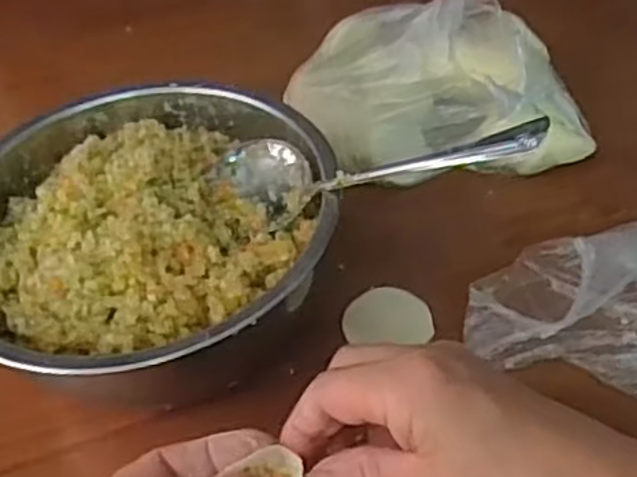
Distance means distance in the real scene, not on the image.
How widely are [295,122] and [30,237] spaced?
141 mm

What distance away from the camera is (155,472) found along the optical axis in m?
0.32

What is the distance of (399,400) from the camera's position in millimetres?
288

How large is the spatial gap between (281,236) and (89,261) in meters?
0.09

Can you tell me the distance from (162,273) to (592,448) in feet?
0.64

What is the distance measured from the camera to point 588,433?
0.940 ft

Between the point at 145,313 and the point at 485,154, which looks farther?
the point at 145,313

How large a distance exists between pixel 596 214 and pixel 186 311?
0.26 metres

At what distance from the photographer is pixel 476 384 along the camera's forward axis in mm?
285

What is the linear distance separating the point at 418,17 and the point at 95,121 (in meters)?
0.19

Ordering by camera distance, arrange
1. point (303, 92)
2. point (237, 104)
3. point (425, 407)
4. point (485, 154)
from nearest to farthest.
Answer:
1. point (425, 407)
2. point (485, 154)
3. point (237, 104)
4. point (303, 92)

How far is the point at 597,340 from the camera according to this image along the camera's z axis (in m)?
0.39

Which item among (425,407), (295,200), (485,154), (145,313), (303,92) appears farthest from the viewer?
(303,92)

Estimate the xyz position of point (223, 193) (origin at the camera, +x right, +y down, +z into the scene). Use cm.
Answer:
(-4.6, -2.2, 40.9)

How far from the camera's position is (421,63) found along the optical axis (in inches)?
18.62

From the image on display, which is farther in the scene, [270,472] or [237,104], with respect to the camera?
[237,104]

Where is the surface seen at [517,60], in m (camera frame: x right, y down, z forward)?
(0.119, -0.106, 0.486)

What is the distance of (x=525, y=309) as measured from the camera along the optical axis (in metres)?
0.42

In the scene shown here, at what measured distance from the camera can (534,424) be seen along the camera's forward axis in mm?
280

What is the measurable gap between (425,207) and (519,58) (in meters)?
0.11

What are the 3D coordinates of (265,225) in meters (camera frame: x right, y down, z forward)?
(-0.026, -0.006, 0.399)

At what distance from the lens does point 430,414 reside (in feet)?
0.92

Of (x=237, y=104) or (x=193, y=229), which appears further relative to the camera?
(x=237, y=104)
